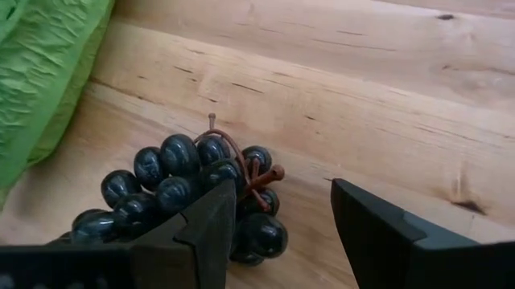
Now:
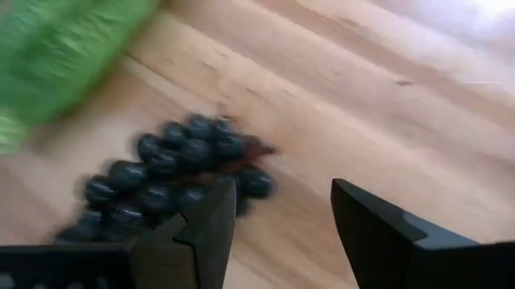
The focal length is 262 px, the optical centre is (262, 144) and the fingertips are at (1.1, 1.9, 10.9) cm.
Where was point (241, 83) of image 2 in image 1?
[226, 80]
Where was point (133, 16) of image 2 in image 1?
[84, 33]
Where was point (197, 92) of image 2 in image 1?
[177, 105]
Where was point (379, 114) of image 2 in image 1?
[420, 69]
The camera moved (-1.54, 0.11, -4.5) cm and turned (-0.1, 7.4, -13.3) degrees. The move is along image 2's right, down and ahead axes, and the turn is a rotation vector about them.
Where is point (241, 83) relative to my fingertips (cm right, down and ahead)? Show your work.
Same point in image 1: (226, 80)
Lens distortion: small
With the camera's turn undone = (226, 80) rotated by (0.1, -7.4, 13.3) degrees = (207, 67)
Parallax in x = 207 − 241 = -34 px
Pixels from centre = 207 − 262 = -55 px
Depth = (focal length × move right − pixels from centre × move ahead) ÷ parallax = (262 × (-1.54) − (-55) × (-4.5)) ÷ (-34) = (-403.48 − 247.5) ÷ (-34) = -650.98 ÷ (-34) = 19.1 cm
Right of the camera = (x − centre x) × depth ÷ focal length = (241 − 262) × 19.1 ÷ 262 = -1.5 cm
Down from the camera = (y − centre y) × depth ÷ focal length = (83 − 144) × 19.1 ÷ 262 = -4.4 cm
From the fingertips = (right, down, depth) − fingertips = (-1.5, -4.4, 19.1) − (1.1, 1.9, 10.9) = (-2.6, -6.3, 8.2) cm
Between the fingers? no
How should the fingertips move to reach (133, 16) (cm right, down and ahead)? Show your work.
Same point in image 1: (84, 33)
Lens distortion: small
With the camera's turn undone = (84, 33) rotated by (0.1, -7.4, 13.3) degrees = (65, -24)
Parallax in x = 65 − 133 = -68 px
Pixels from centre = 65 − 262 = -197 px
Depth = (focal length × move right − pixels from centre × move ahead) ÷ parallax = (262 × (-1.54) − (-197) × (-4.5)) ÷ (-68) = (-403.48 − 886.5) ÷ (-68) = -1289.98 ÷ (-68) = 19.0 cm
Right of the camera ≈ -9.5 cm
Down from the camera ≈ -9.4 cm
From the fingertips = (right, down, depth) − fingertips = (-9.5, -9.4, 19.0) − (1.1, 1.9, 10.9) = (-10.6, -11.3, 8.1) cm
Between the fingers? no
